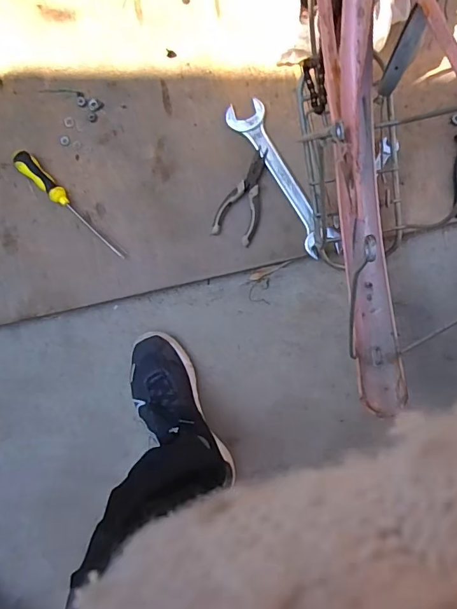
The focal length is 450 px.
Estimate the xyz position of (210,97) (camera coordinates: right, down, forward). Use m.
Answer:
(-0.028, -0.336, 0.723)

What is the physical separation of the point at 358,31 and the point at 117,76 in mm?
550

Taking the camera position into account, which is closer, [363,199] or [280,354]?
[363,199]

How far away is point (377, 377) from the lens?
566mm

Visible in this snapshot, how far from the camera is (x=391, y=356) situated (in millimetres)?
584

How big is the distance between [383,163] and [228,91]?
27.5 cm

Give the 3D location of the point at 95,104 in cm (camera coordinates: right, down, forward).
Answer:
(-22.1, -33.3, 74.0)

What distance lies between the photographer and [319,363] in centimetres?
73.0

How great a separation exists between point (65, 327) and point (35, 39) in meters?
0.491

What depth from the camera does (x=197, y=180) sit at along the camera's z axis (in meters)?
0.722

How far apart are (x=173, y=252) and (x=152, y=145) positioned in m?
0.179

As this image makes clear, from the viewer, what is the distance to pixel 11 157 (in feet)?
2.426

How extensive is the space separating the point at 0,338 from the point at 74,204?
263 millimetres

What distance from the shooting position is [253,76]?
72.0 cm

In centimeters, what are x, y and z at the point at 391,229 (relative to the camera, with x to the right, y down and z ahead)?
(24.4, -11.3, 66.7)

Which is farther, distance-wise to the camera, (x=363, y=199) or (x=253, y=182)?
(x=253, y=182)

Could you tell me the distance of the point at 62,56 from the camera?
29.52 inches

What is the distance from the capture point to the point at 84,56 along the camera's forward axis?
2.450 ft

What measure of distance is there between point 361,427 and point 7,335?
0.611 metres

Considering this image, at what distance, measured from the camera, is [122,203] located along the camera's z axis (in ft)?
2.412

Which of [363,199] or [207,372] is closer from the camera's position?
[363,199]
